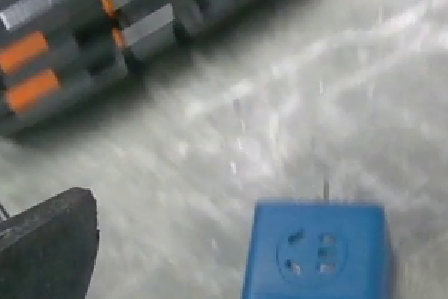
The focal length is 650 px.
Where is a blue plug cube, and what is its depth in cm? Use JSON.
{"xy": [318, 265], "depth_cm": 27.8}
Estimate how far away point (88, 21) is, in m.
0.401
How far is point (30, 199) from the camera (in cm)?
39.0
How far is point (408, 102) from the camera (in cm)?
36.6
